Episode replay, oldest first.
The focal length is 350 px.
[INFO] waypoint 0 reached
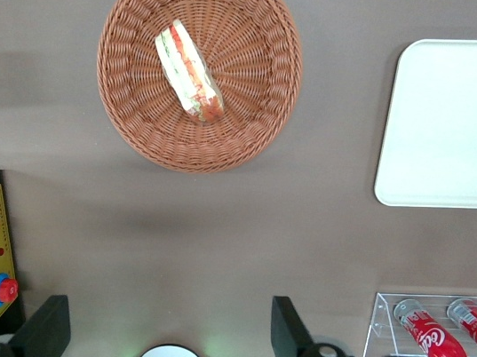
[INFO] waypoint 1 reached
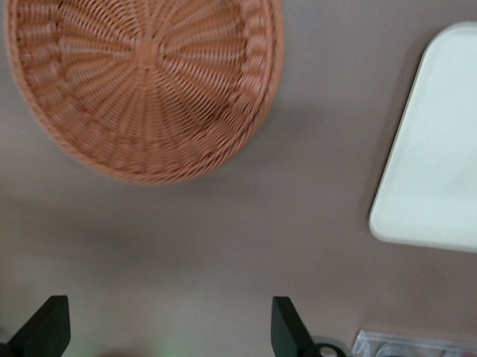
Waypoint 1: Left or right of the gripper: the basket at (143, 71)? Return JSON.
{"result": "left"}

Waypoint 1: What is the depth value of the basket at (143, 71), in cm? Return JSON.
{"result_cm": 40.8}

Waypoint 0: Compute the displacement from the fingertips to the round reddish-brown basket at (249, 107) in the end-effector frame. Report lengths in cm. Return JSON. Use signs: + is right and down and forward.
{"right_cm": 9.5, "down_cm": -12.0, "forward_cm": 41.1}

